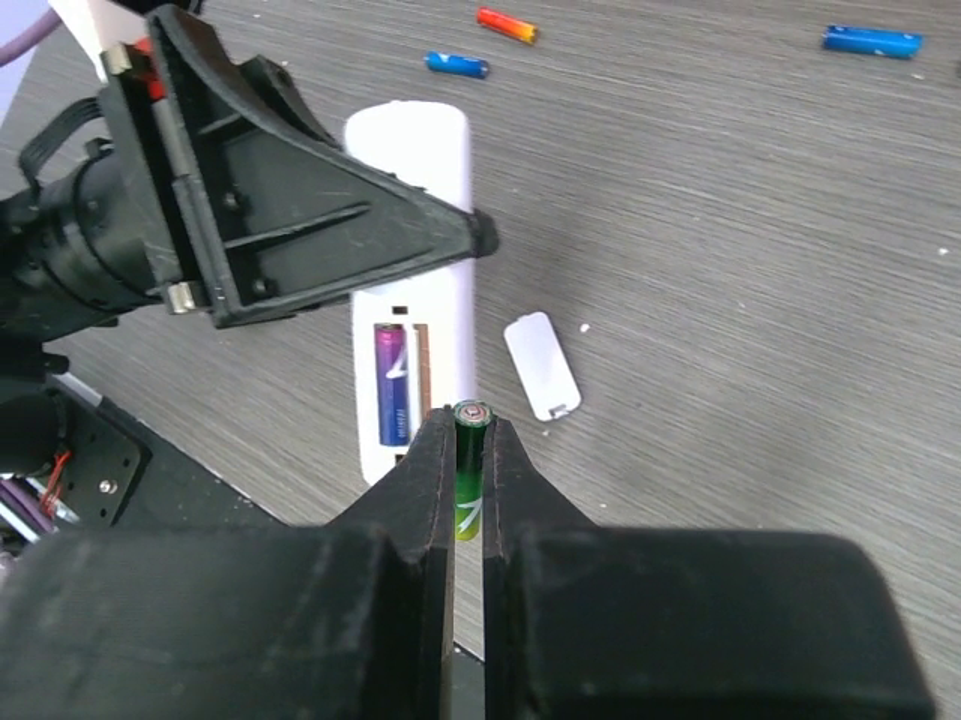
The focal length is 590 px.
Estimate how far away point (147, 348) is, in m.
0.43
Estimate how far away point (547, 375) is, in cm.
32.6
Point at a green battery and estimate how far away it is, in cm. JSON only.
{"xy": [469, 486], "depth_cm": 14.3}
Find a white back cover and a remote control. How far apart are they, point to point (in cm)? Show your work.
White back cover: at (539, 365), depth ~ 32.9 cm
Remote control: at (409, 141), depth ~ 19.4 cm
Offset in the image plane ~ 9.4 cm
Depth offset = 32.9 - 19.4 = 13.5 cm
Distance = sqrt(offset in the image plane**2 + depth offset**2) = sqrt(9.4**2 + 13.5**2) = 16.5 cm
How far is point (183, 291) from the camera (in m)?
0.18
